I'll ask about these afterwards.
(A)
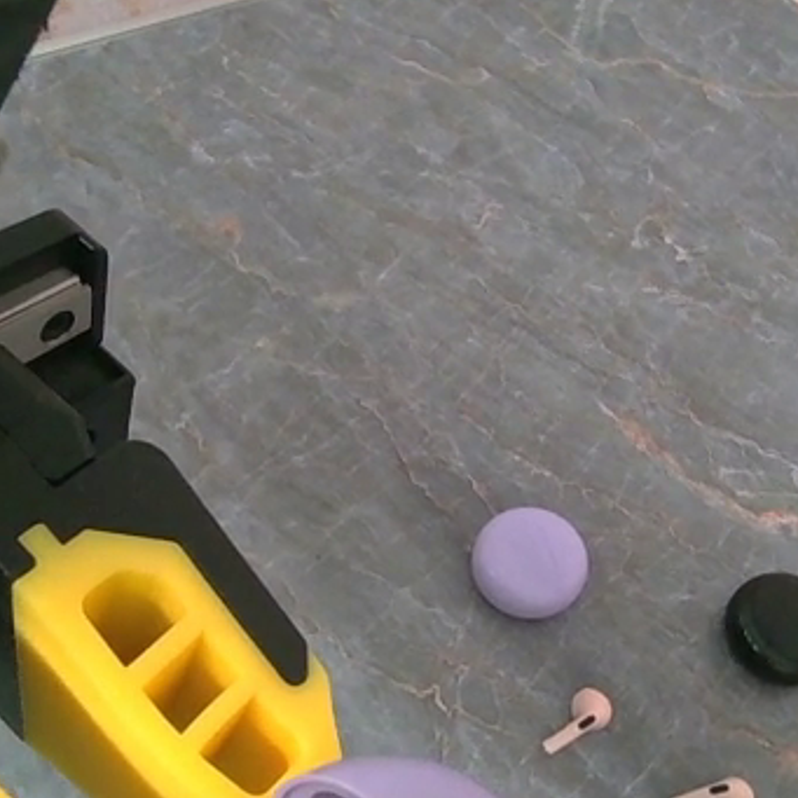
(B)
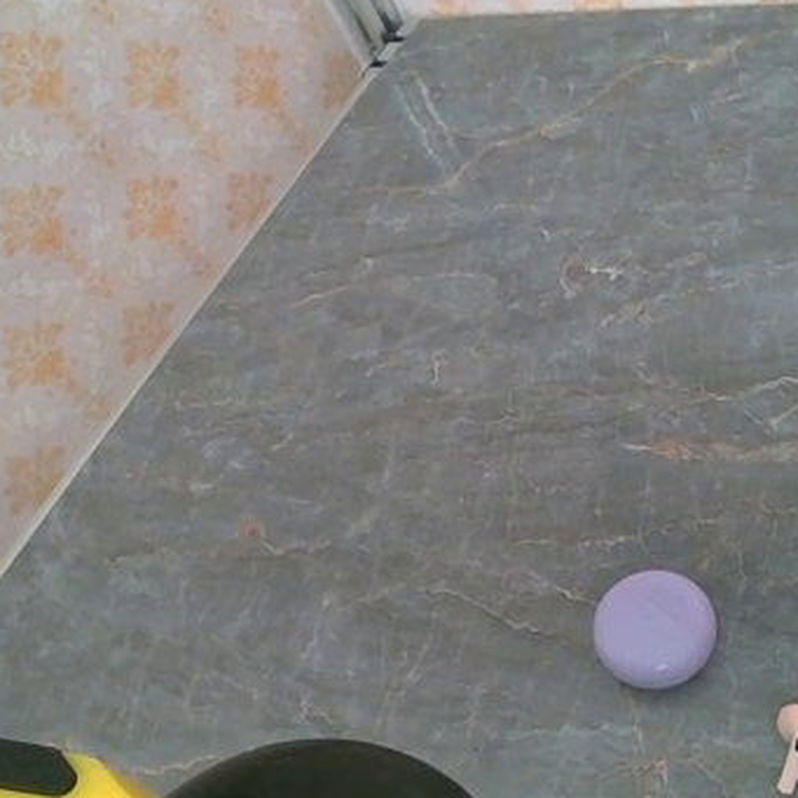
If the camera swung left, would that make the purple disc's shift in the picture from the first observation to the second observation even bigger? yes
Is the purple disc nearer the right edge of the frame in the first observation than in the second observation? no
